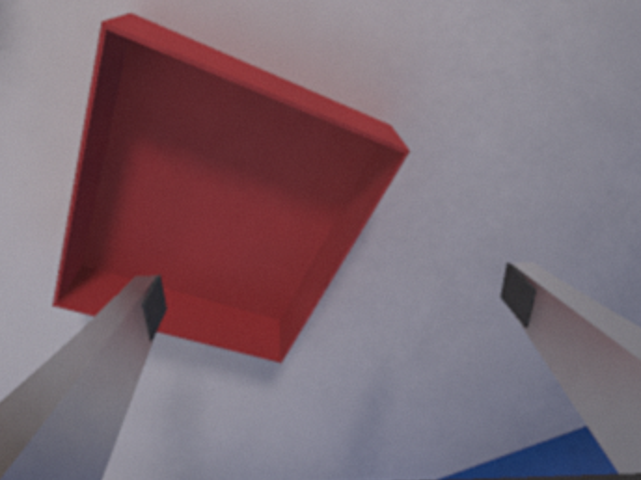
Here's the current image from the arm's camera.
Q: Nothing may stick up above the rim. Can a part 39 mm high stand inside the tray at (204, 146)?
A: Nope.
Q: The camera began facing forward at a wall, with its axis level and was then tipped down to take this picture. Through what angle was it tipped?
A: 55 deg.
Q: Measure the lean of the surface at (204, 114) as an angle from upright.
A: 90 deg.
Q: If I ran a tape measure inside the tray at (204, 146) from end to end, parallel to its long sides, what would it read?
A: 116 mm.
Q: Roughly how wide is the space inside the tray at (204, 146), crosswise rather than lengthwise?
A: 102 mm.
